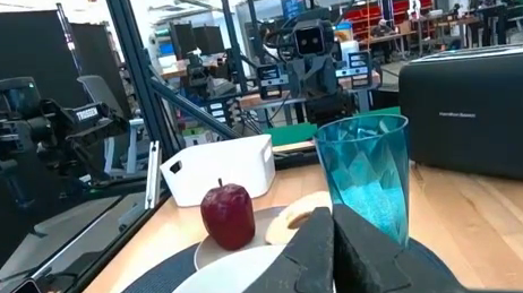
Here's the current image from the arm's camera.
Question: Does the apple measure narrower than 1.6 in?
Answer: Nope.

Question: From the camera's view, does the apple sit to the right or to the left of the dark teal cup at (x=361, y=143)?
Answer: left

Question: Is the dark teal cup supposed to come closer to the camera or go farther from the camera to get to the apple?
Answer: farther

